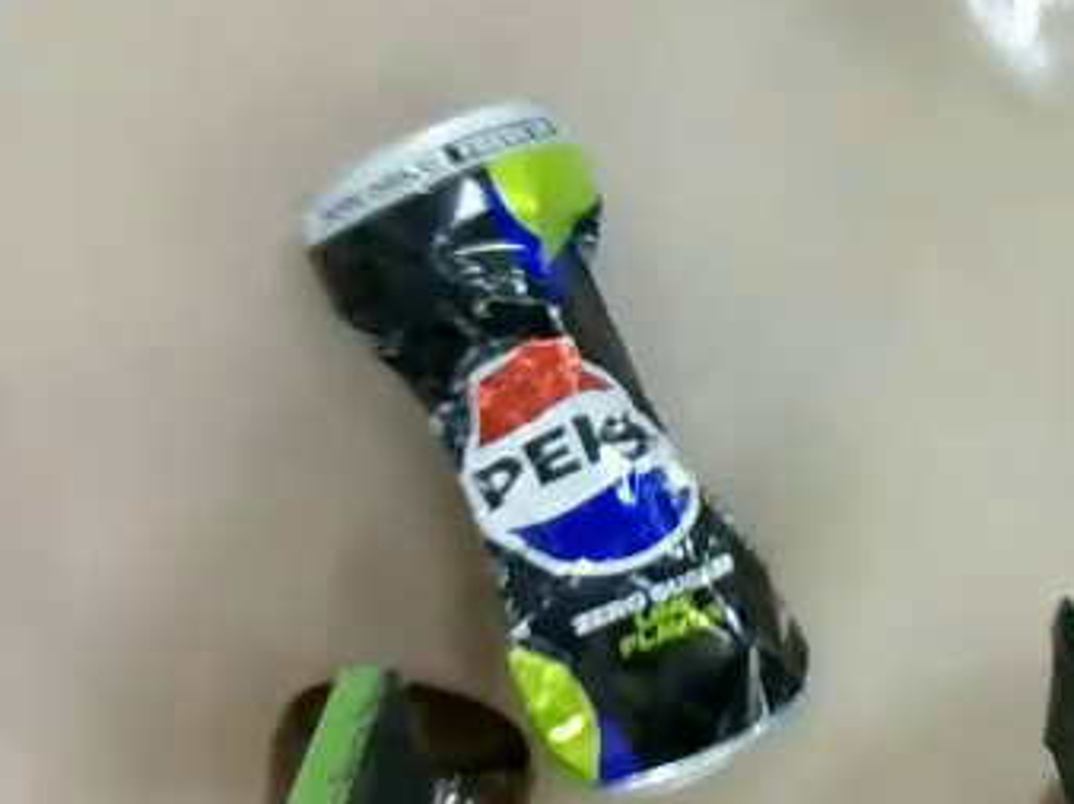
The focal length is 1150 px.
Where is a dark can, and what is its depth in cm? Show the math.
Position in the image: (659, 649)
Endpoints: (415, 138), (714, 767)
Size in the image = sqrt((714 - 415)^2 + (767 - 138)^2) = 696 px
True size ≈ 12.8 cm
Distance from the camera = focal length * true size / size in the image = 1150 * 12.8 / 696 = 21.1 cm
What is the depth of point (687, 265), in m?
0.256
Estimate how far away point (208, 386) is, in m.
0.240
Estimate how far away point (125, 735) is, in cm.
24.0
